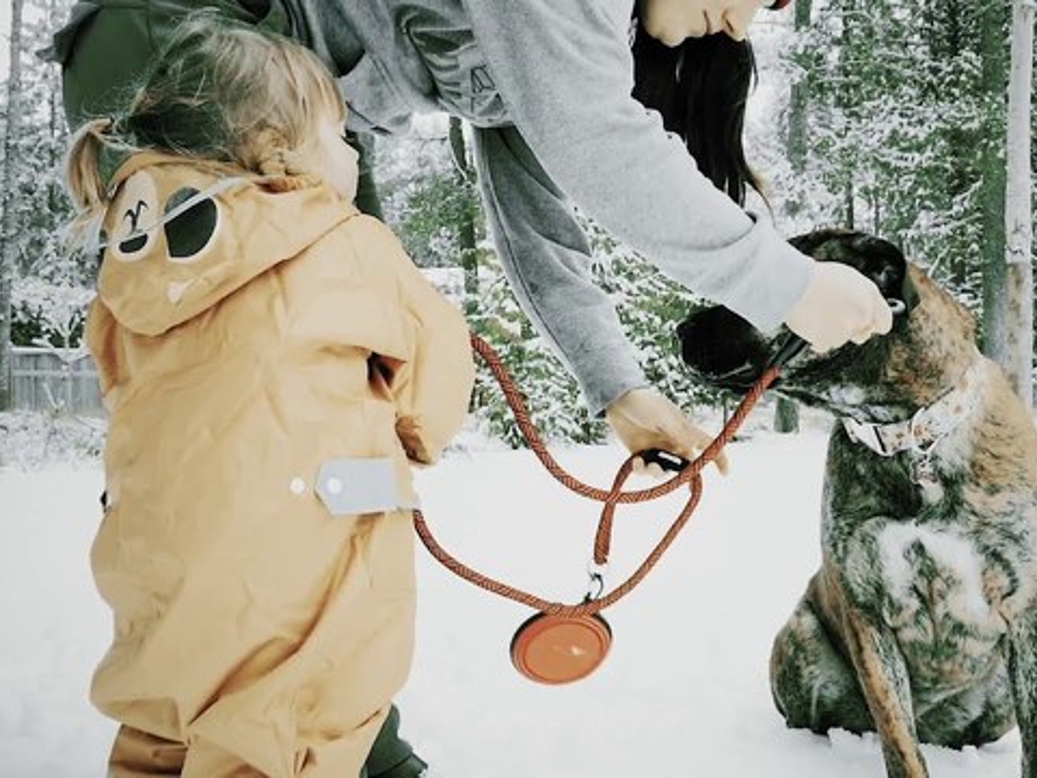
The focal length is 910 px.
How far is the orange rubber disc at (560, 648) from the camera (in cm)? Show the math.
Edge pixels: (509, 647), (611, 647)
Physical size ≈ 9.7 cm
Size in the image = 611 - 509 = 102 px
Distance from the camera = focal length × physical size / size in the image = 910 × 9.7 / 102 = 86.5 cm
